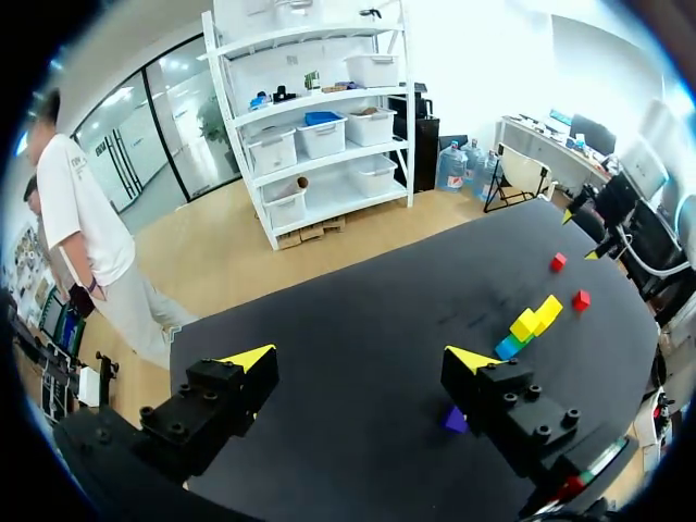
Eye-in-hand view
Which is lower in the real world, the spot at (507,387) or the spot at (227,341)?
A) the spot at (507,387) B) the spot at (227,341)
B)
